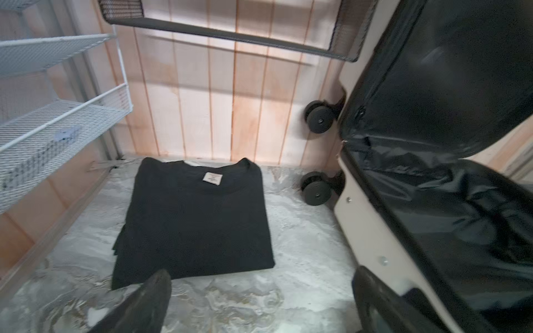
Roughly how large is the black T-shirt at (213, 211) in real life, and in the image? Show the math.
Physical size ≈ 22.9 cm
Edges: (125, 224), (264, 205)
Size in the image = √((264 - 125)² + (224 - 205)²) = 140 px
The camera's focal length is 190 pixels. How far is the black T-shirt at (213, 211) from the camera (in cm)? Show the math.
Depth = focal length · physical size / size in the image = 190 · 22.9 / 140 = 31.1 cm
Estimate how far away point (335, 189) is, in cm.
38.9
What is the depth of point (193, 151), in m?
0.49
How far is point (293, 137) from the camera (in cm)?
49.6
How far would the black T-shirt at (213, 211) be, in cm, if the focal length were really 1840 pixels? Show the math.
Depth = focal length · physical size / size in the image = 1840 · 22.9 / 140 = 301.0 cm
